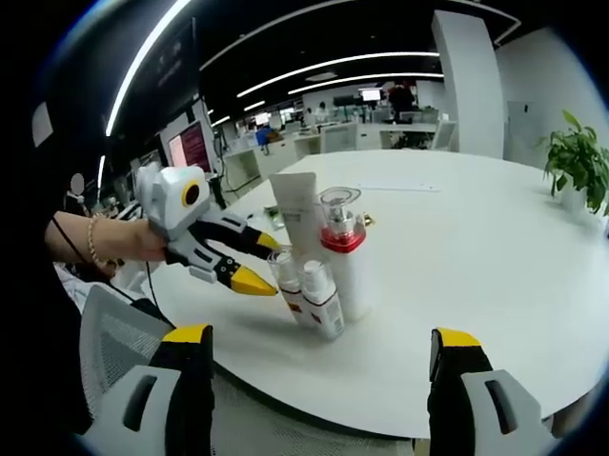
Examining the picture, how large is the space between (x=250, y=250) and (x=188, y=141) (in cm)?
75.7

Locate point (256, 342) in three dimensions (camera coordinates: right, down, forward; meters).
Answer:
(-0.069, 0.158, 0.243)

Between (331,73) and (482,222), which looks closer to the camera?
(482,222)

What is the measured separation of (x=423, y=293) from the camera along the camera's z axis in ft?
0.788

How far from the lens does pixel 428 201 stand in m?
0.453

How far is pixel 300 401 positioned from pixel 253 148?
10.944 feet

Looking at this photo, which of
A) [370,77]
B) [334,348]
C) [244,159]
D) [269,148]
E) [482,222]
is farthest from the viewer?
[370,77]

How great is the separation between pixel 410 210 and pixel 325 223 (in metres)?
0.341

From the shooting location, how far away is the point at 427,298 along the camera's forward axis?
9.13 inches

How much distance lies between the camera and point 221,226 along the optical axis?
0.234m

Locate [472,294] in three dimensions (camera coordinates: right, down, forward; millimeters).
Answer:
(242, 95, 204)

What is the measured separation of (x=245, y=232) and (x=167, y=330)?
26.8 cm

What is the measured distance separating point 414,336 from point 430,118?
3.980 m

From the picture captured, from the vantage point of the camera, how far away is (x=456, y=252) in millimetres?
282

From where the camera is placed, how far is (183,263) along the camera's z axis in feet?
0.635

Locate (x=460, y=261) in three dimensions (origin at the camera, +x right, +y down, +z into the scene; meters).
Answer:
(0.264, 0.054, 0.263)

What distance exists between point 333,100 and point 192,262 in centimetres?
624.1

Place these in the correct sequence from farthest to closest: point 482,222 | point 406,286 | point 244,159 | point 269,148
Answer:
point 244,159 → point 269,148 → point 482,222 → point 406,286

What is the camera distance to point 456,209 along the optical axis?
0.390m

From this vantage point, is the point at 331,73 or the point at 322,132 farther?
the point at 331,73

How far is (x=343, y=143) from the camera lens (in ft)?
6.187

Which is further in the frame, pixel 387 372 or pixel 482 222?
pixel 482 222

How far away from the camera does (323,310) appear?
185mm
